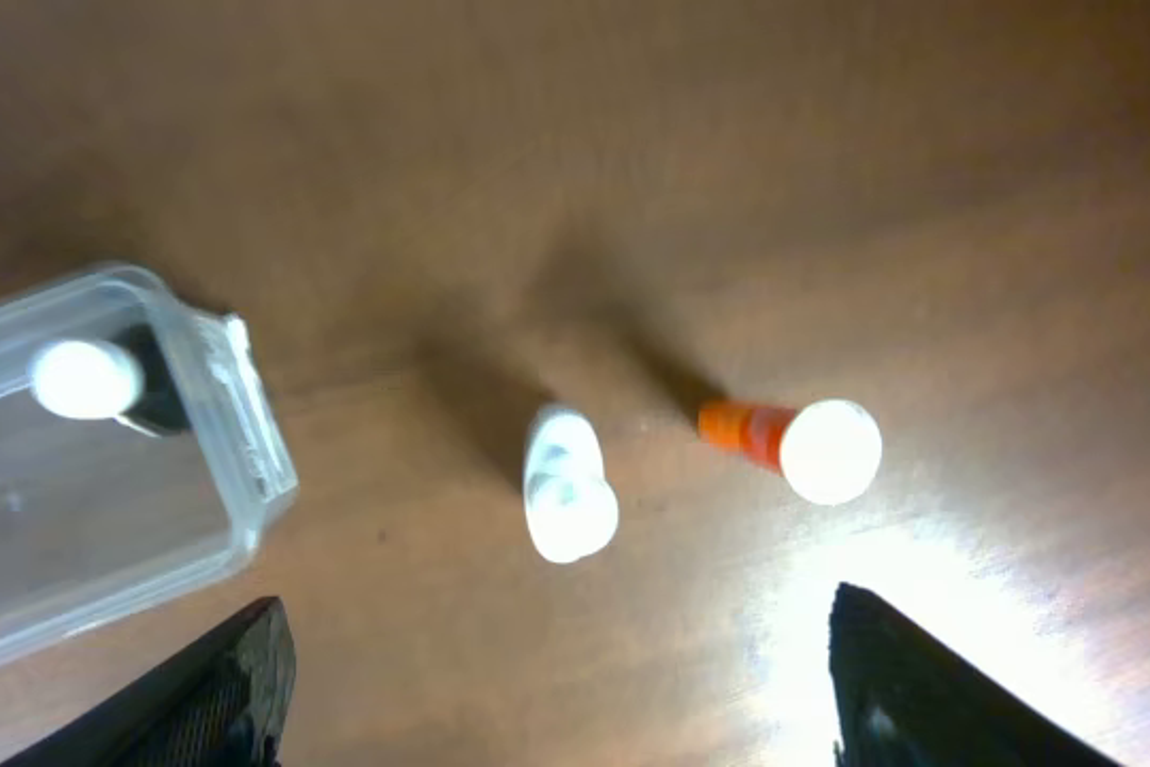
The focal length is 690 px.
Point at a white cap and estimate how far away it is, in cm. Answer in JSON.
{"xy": [829, 444], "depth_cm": 24.1}
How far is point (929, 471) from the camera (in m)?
0.38
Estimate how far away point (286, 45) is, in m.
0.37
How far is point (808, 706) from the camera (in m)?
0.39
